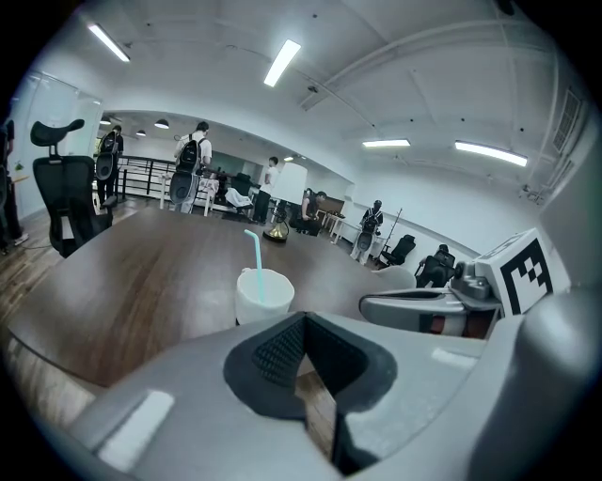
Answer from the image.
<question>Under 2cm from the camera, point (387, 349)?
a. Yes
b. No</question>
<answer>b. No</answer>
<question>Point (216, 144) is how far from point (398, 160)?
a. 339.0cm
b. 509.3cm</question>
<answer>b. 509.3cm</answer>
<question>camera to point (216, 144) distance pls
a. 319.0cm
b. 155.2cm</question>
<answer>a. 319.0cm</answer>
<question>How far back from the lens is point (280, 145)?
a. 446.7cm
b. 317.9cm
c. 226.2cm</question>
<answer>b. 317.9cm</answer>
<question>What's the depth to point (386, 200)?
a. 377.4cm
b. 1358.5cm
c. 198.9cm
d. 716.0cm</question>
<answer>a. 377.4cm</answer>
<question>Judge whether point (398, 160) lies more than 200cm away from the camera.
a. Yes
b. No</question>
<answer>a. Yes</answer>
